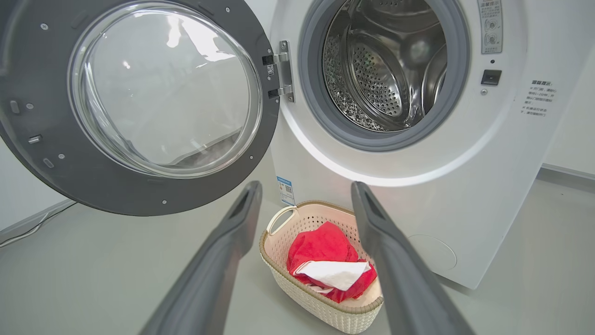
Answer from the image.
distance from camera to the spot at (x=366, y=100)?
Answer:
About 75.9cm
The spot at (x=423, y=70) — depth?
Answer:
About 65.4cm
What distance is the spot at (x=248, y=59) from the camera at?
Answer:
About 40.7cm
Quick one: depth of the spot at (x=452, y=15)?
Answer:
About 29.5cm
